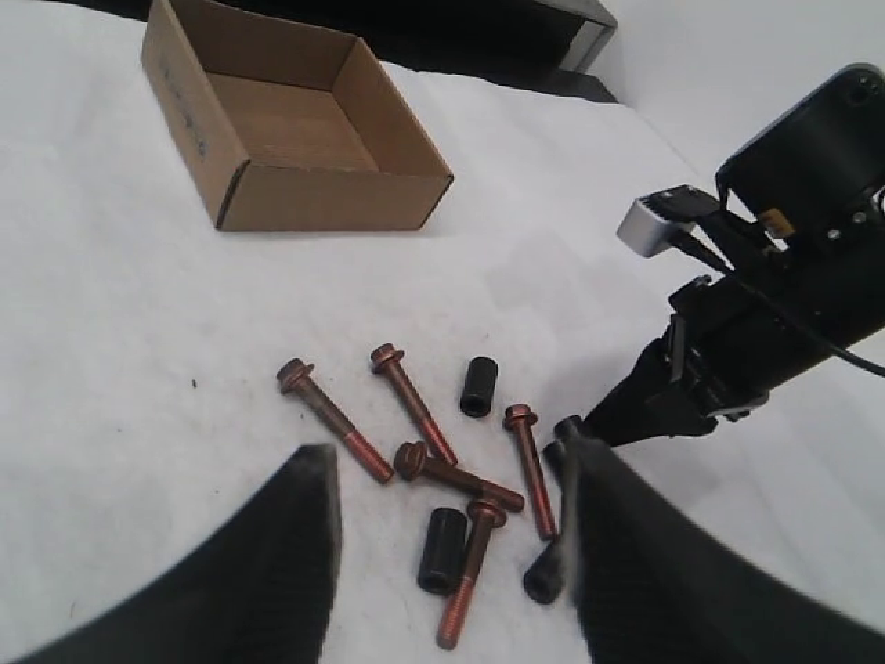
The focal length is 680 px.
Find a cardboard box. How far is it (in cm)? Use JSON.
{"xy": [297, 137], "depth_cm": 47.0}
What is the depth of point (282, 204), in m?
0.384
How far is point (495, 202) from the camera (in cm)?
55.2
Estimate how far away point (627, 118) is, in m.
0.841
